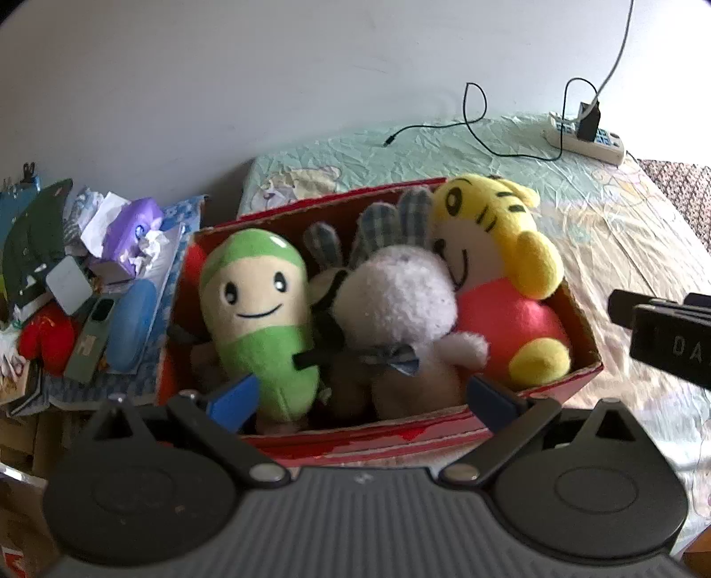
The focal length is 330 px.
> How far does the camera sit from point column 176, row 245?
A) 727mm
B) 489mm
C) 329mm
B)
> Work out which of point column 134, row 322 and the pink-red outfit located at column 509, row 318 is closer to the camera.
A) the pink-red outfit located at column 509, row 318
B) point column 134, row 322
A)
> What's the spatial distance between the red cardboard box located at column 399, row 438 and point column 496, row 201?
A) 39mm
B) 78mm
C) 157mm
C)
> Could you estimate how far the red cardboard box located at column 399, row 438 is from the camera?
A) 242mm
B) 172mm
B)
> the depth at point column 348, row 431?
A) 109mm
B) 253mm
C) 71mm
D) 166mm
D)
